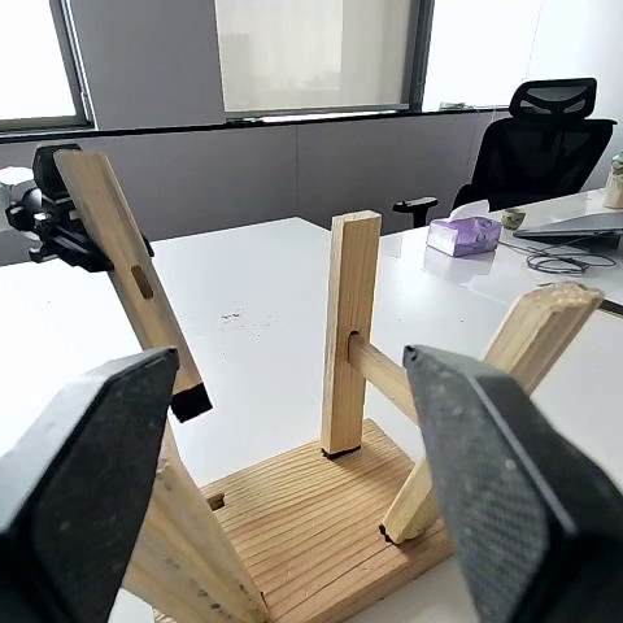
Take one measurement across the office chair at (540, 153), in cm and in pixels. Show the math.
True size ≈ 43.2 cm
Endpoints: (493, 123), (585, 182)
Size in pixels = sqrt((585 - 493)^2 + (182 - 123)^2) = 109 px
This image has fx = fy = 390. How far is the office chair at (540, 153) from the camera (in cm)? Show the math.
Depth = focal length * true size / size in pixels = 390 * 43.2 / 109 = 154.6 cm
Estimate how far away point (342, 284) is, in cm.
27.0
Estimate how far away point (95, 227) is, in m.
0.310
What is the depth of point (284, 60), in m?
1.549
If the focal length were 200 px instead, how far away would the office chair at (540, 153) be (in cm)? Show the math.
Depth = focal length * true size / size in pixels = 200 * 43.2 / 109 = 79.3 cm
